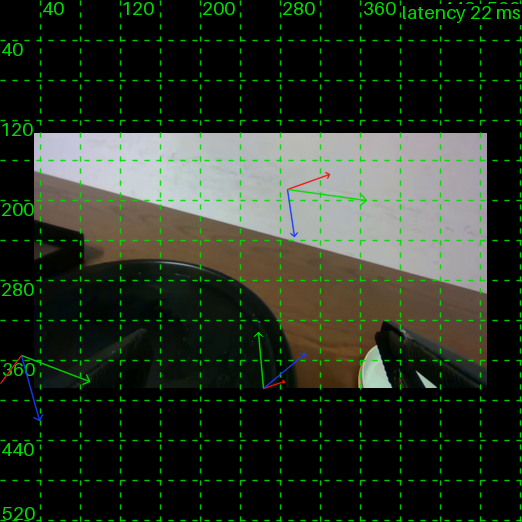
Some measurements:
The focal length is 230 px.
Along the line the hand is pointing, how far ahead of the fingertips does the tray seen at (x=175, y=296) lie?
Around 0.223 m
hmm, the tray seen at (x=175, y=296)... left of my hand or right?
Left
